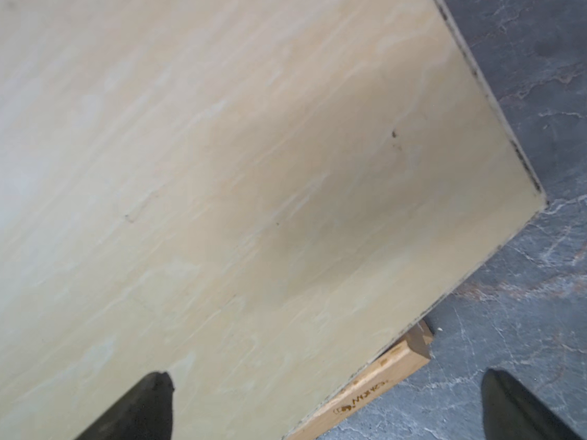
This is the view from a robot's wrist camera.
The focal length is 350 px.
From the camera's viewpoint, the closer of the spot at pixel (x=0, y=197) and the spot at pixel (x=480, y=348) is the spot at pixel (x=0, y=197).
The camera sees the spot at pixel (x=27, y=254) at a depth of 0.132 meters.
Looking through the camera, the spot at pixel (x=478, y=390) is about 0.205 meters away.
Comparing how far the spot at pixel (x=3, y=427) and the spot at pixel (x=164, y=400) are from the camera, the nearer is the spot at pixel (x=164, y=400).
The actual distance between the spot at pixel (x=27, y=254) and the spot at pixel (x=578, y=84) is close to 0.270 meters.
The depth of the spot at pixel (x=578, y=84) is 0.178 meters.
